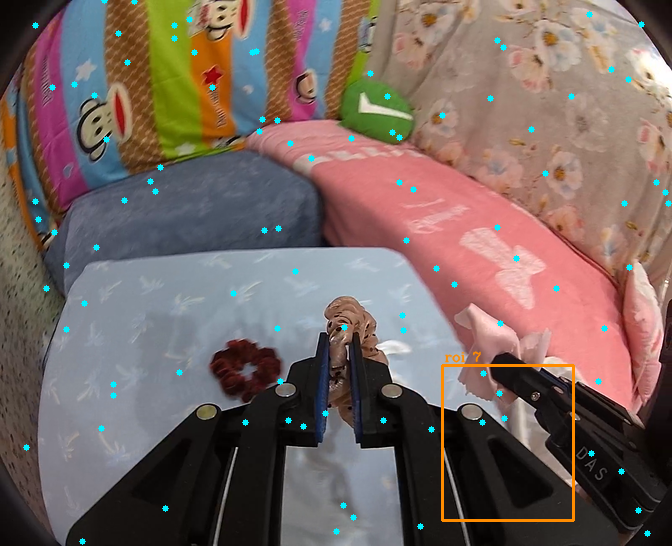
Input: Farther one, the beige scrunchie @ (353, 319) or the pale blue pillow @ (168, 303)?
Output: That's the pale blue pillow.
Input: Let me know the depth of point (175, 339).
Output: 28.2 centimetres or so.
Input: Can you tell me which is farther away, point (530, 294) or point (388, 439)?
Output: It's point (530, 294).
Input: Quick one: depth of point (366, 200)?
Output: Estimated at 58.9 centimetres.
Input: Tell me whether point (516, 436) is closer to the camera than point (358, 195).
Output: yes
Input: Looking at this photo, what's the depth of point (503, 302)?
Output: It's roughly 41.6 centimetres from the lens.
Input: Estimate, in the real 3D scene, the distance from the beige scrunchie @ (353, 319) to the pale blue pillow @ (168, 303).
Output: Roughly 31.1 centimetres.
